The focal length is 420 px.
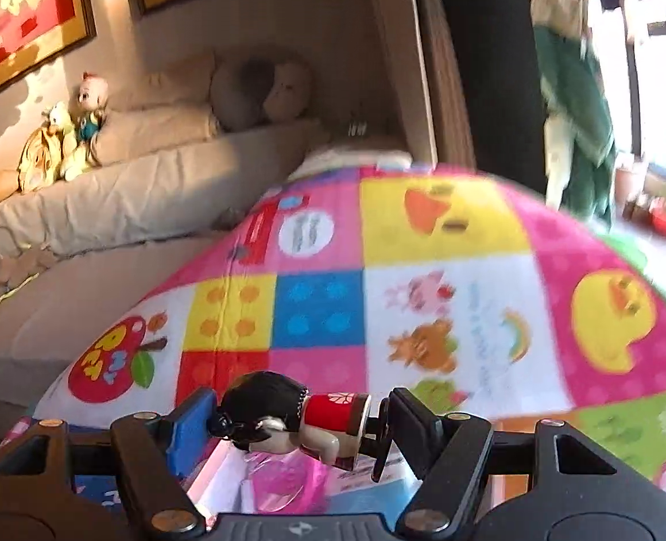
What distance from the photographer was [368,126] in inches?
42.44

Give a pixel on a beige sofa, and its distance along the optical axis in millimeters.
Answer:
(65, 225), 1320 millimeters

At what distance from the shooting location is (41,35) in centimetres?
125.2

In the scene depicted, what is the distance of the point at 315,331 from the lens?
0.440 metres

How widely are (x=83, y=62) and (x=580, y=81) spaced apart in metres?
1.767

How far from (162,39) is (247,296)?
4.070 ft

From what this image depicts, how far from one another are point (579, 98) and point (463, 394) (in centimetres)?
121.0

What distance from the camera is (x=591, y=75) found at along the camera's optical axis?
42.89 inches

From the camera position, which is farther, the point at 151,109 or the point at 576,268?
the point at 151,109

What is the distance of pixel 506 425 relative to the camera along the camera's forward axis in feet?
1.127

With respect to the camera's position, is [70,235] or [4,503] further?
[70,235]

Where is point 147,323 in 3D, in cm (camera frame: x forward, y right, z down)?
(47.2, -22.0, 6.1)

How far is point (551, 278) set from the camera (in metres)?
0.436

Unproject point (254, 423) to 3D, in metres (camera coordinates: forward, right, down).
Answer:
(0.124, -0.024, 0.047)

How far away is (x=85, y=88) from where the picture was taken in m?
1.270

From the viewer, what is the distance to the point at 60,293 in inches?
40.01

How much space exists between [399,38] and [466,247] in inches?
19.10
